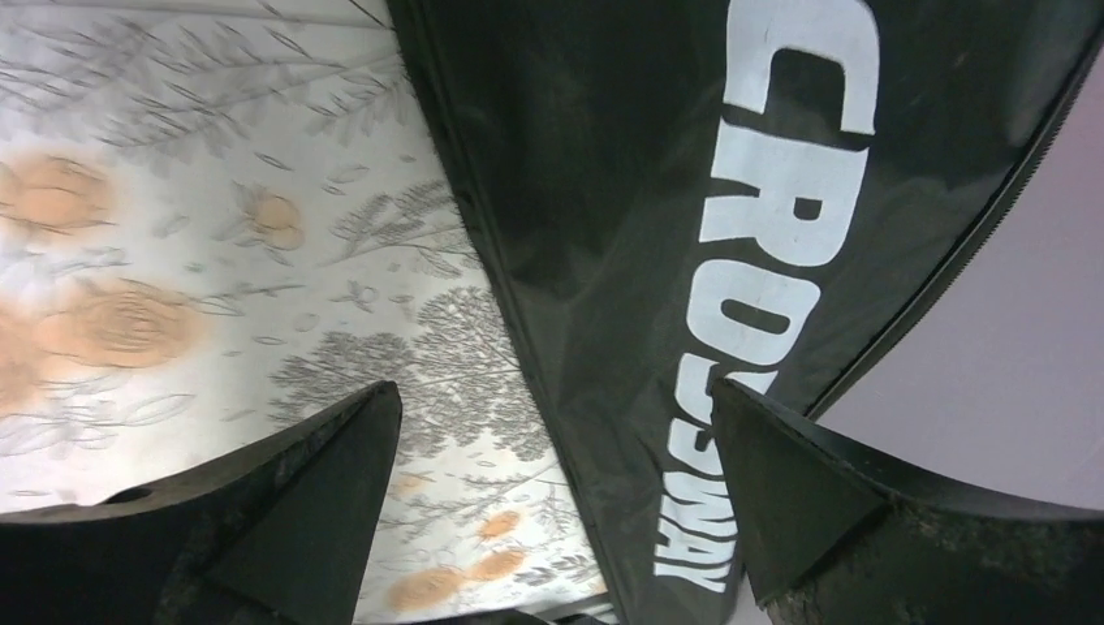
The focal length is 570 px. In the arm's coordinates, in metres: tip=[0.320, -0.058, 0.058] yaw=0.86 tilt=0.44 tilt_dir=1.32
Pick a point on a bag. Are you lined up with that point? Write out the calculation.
Bag: at (737, 166)
Spot straight below the gripper: (502, 298)
Gap right in the image ≈ 0.068 m
Gap up in the image ≈ 0.039 m
Image right, in the arm's axes = (cos(yaw), sin(yaw)) = (cos(0.86), sin(0.86)) = (0.652, 0.758)
Image up, in the arm's axes = (-sin(yaw), cos(yaw)) = (-0.758, 0.652)
Move = gap right × image right + gap up × image up = 0.068 × (0.652, 0.758) + 0.039 × (-0.758, 0.652) = (0.015, 0.077) m
Target = tip + move = (0.320, -0.058) + (0.015, 0.077) = (0.335, 0.019) m
Distance to move = √(0.015² + 0.077²) = 0.078 m
Lined up (within 0.02 m)? 0.078 ≥ 0.02, so no
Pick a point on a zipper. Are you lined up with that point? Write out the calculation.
Zipper: at (960, 257)
Spot straight below the gripper: (502, 298)
Gap right in the image ≈ 0.177 m
Gap up in the image ≈ -0.013 m (measured in the arm's xy plane; from this camera angle, the point appears above the landing spot)
Image right, in the arm's axes = (cos(yaw), sin(yaw)) = (cos(0.86), sin(0.86)) = (0.652, 0.758)
Image up, in the arm's axes = (-sin(yaw), cos(yaw)) = (-0.758, 0.652)
Move = gap right × image right + gap up × image up = 0.177 × (0.652, 0.758) + (-0.013) × (-0.758, 0.652) = (0.125, 0.126) m
Target = tip + move = (0.320, -0.058) + (0.125, 0.126) = (0.445, 0.068) m
Distance to move = √(0.125² + 0.126²) = 0.177 m
Lined up (within 0.02 m)? 0.177 ≥ 0.02, so no
